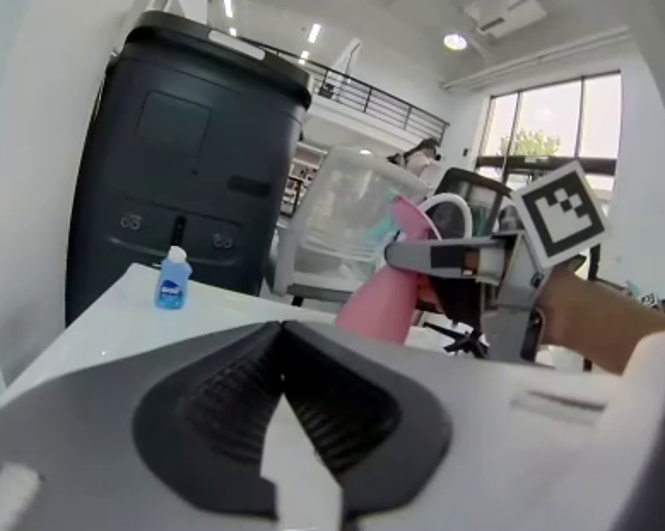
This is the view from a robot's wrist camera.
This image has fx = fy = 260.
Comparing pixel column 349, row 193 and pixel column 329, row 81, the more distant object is pixel column 329, row 81.
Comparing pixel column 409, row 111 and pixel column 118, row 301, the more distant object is pixel column 409, row 111.
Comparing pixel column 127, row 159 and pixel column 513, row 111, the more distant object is pixel column 513, row 111.
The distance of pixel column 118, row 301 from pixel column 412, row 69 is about 737 centimetres.
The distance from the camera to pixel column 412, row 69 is 526 centimetres.
